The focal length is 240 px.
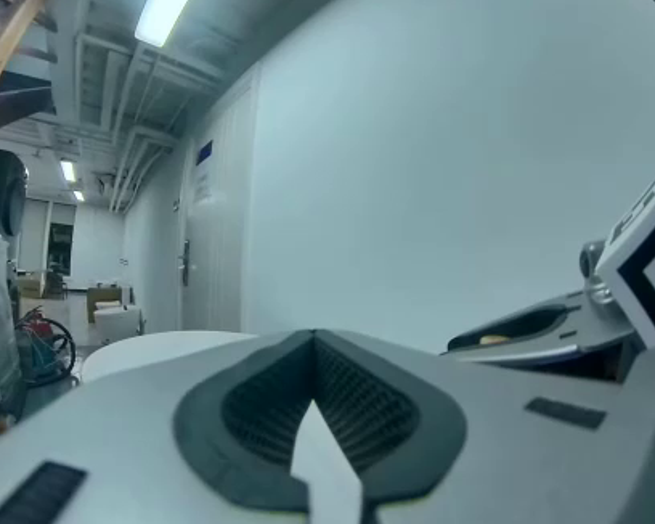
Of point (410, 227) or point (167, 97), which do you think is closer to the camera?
point (410, 227)

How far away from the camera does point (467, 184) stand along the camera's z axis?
460 millimetres

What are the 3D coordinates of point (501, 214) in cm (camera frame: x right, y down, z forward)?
(34.4, -8.1, 42.0)

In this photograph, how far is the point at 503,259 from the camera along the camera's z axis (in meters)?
0.424

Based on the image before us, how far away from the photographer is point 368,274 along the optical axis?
0.622 meters

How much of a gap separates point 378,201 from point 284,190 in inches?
14.57

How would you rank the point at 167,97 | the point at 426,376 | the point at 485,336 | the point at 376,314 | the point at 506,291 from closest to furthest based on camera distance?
the point at 426,376 < the point at 485,336 < the point at 506,291 < the point at 376,314 < the point at 167,97

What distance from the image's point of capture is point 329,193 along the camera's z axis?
0.698m

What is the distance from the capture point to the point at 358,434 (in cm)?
8.5

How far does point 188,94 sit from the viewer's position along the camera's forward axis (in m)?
1.381

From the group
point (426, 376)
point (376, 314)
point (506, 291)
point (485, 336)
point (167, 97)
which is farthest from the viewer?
point (167, 97)

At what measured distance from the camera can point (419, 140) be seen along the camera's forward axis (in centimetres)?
52.2

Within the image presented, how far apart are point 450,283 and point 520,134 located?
1.120 ft

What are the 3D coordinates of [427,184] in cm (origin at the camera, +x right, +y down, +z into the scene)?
(23.3, -17.2, 51.9)

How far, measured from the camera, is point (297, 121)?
78.8 centimetres

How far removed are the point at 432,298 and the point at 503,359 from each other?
0.417m

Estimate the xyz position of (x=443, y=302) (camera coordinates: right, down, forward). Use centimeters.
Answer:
(24.8, 9.3, 50.5)

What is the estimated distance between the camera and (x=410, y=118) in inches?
20.93

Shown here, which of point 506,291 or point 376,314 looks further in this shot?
point 376,314

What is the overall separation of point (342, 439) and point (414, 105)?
667 mm

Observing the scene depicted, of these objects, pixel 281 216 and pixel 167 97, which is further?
pixel 167 97

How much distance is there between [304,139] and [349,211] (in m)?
0.336

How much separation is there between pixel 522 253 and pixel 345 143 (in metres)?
0.530
